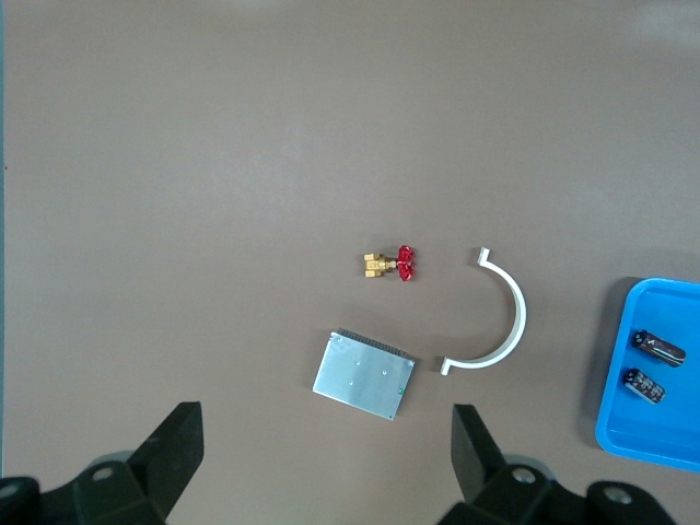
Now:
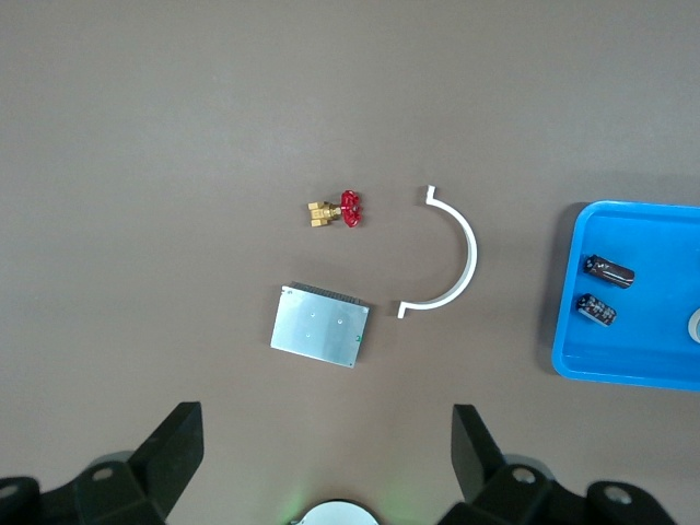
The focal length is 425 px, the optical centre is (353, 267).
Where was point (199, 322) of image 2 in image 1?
[243, 358]
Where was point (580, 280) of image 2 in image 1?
[628, 354]
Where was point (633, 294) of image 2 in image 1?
[683, 374]
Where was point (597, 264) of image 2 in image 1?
[647, 339]
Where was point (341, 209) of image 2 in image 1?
[397, 263]
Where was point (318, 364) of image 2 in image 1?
[358, 413]
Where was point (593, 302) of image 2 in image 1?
[641, 378]
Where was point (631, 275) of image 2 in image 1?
[682, 354]
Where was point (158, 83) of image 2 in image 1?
[234, 130]
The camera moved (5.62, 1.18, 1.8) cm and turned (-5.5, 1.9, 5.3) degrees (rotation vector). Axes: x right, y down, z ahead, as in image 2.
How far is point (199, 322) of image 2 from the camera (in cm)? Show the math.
Same point in image 1: (243, 358)
Lens distortion: small
With the camera's turn undone = (243, 358) rotated by (5.5, -1.9, -5.3) degrees = (237, 327)
Disparity in x = 237 − 199 = 38 px
Pixels from centre = 237 − 353 = -116 px
Depth = (focal length × move right − pixels from centre × move ahead) / disparity = (425 × 5.62 − (-116) × 1.8) / 38 = (2388.5 − (-208.8)) / 38 = 2597.3 / 38 = 68.4 cm
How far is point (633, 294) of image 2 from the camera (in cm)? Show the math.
Same point in image 1: (683, 374)
Lens distortion: small
With the camera's turn undone = (683, 374) rotated by (5.5, -1.9, -5.3) degrees = (662, 301)
Disparity in x = 662 − 633 = 29 px
Pixels from centre = 662 − 353 = 309 px
Depth = (focal length × move right − pixels from centre × move ahead) / disparity = (425 × 5.62 − 309 × 1.8) / 29 = (2388.5 − 556.2) / 29 = 1832.3 / 29 = 63.2 cm
